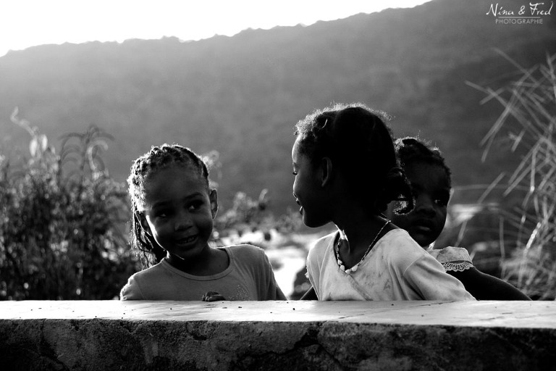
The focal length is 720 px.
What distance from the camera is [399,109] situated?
44.5 ft

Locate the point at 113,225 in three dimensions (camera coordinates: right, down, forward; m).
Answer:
(-1.19, 0.29, 5.19)

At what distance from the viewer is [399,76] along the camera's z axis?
1480 centimetres

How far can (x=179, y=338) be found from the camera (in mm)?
1896

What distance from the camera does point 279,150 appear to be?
15133 mm

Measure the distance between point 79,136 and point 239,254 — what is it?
247cm

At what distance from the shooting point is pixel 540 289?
4344 mm

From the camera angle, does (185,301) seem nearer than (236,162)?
Yes

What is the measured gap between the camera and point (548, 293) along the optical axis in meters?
4.19

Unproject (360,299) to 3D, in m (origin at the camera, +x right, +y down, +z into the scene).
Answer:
(0.26, 0.36, 2.29)

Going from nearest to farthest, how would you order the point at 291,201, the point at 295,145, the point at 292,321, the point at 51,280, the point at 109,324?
the point at 292,321 < the point at 109,324 < the point at 295,145 < the point at 51,280 < the point at 291,201

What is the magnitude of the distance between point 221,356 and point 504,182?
501 inches

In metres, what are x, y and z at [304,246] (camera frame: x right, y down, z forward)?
(0.36, 0.82, 9.69)

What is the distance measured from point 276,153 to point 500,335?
43.8 ft

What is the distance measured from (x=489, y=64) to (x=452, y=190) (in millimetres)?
10193

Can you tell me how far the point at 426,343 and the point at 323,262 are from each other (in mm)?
1022

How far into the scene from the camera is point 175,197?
306 cm

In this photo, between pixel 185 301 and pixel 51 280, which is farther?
pixel 51 280

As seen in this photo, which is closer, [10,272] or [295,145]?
[295,145]

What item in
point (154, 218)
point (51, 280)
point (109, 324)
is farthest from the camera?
point (51, 280)

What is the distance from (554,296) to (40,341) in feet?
9.79

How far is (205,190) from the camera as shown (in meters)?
3.19

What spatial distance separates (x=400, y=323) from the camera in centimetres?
154
